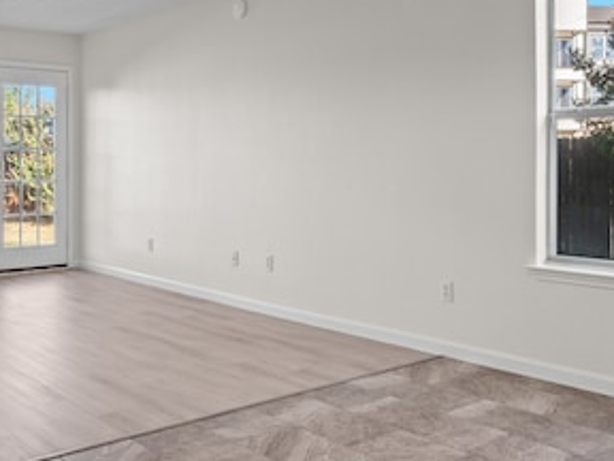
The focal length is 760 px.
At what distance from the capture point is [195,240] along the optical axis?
21.9 feet

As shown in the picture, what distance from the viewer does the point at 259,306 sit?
238 inches

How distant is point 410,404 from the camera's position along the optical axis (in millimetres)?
3835

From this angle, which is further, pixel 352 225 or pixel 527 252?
pixel 352 225

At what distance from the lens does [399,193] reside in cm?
495

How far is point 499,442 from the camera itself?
3.37 meters

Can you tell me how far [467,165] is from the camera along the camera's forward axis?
15.0 ft

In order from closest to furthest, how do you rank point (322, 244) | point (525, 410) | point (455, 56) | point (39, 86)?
point (525, 410) → point (455, 56) → point (322, 244) → point (39, 86)

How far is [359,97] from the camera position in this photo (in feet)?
16.9

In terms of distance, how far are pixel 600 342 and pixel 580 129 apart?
1.13m

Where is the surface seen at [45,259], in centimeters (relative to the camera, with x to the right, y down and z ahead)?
(-286, 31, 808)

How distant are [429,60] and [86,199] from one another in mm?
4744

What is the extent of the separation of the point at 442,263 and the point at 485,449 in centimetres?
162

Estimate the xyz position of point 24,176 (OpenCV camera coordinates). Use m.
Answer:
(-3.02, -0.58, 7.82)

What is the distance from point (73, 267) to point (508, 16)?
5.65m

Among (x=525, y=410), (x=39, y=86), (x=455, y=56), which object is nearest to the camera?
(x=525, y=410)

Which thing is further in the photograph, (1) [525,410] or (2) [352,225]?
(2) [352,225]

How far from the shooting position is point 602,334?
408 cm

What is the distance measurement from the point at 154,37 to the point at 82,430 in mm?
4574

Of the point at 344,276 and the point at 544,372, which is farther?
the point at 344,276

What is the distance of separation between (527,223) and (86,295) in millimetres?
3956

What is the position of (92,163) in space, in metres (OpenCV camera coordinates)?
(-2.34, -0.73, 8.03)

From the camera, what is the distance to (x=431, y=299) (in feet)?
15.8
